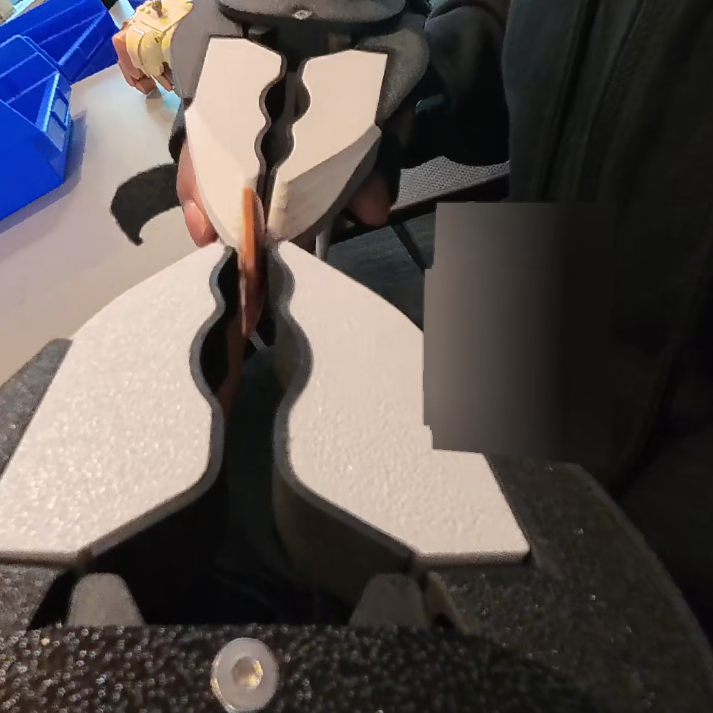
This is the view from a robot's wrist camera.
<question>Which is the far one, the point at (667, 286) or the point at (547, 566)? Answer in JSON.</question>
<answer>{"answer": "point at (667, 286)"}</answer>
<question>Which is the far one, the point at (111, 187) or the point at (660, 186)? Answer in JSON.</question>
<answer>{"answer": "point at (111, 187)"}</answer>
<question>Which is the far one, the point at (677, 572) or the point at (101, 30)? Answer in JSON.</question>
<answer>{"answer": "point at (101, 30)"}</answer>
<question>Distance, the point at (660, 186) to the point at (677, 572)? Use mm. Answer in JSON.</question>
<answer>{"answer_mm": 96}</answer>
